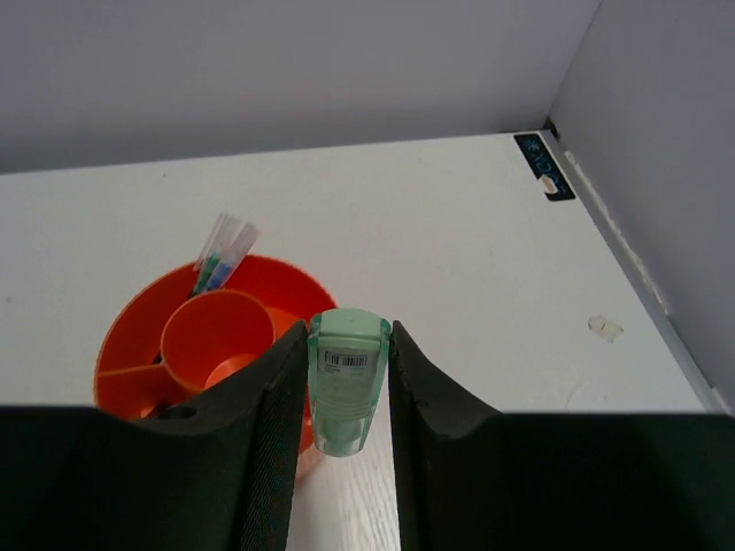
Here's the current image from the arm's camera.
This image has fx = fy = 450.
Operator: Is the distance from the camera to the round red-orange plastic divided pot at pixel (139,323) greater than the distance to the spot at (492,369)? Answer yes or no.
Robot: No
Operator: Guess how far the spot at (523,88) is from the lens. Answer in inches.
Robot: 21.7
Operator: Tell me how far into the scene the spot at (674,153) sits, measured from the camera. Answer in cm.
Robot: 41.7
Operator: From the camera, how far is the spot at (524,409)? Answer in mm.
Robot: 364
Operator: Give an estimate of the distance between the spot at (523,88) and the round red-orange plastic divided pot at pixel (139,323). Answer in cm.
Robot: 50.4
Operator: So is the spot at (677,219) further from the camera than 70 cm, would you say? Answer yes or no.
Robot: No
